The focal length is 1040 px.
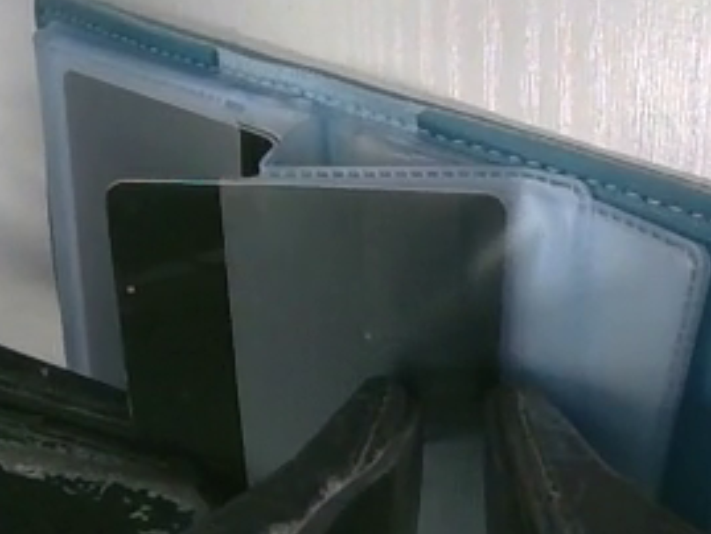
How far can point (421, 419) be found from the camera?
147 mm

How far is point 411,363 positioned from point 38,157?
119 mm

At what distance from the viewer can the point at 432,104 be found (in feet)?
0.482

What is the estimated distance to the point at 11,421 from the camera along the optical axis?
0.519ft

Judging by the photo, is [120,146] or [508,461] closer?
[508,461]

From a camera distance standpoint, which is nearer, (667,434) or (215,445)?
(667,434)

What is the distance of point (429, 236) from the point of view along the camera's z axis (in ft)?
0.477

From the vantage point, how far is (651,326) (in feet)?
0.425

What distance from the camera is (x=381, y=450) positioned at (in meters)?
0.111

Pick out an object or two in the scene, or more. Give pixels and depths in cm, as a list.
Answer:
- grey card [334,294]: 15.3 cm

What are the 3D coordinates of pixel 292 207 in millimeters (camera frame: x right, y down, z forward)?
(-9, -8, 151)

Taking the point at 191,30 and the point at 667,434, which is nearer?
the point at 667,434

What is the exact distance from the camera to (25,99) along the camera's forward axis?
0.231m

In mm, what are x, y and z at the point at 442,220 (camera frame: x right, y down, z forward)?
(12, -6, 144)

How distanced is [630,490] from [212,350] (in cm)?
8.0

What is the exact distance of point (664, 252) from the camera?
0.125m

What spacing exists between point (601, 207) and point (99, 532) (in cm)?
9.0

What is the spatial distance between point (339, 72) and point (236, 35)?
0.024m
